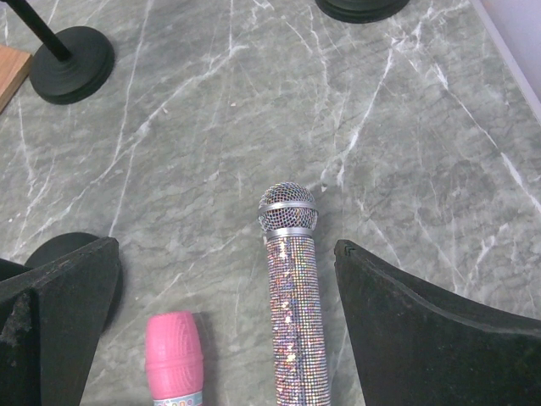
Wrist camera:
**Which side of the pink microphone @ (173, 353), right or left, should a spoon go if it must sit between the pink microphone @ (173, 353) and the glittery microphone @ (288, 211) in the picture? Return JSON.**
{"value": "right"}

**Would a small rightward step of the gripper, as seen by the wrist camera, shrink its side-to-side gap to the glittery microphone @ (288, 211)? Return JSON.**
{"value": "yes"}

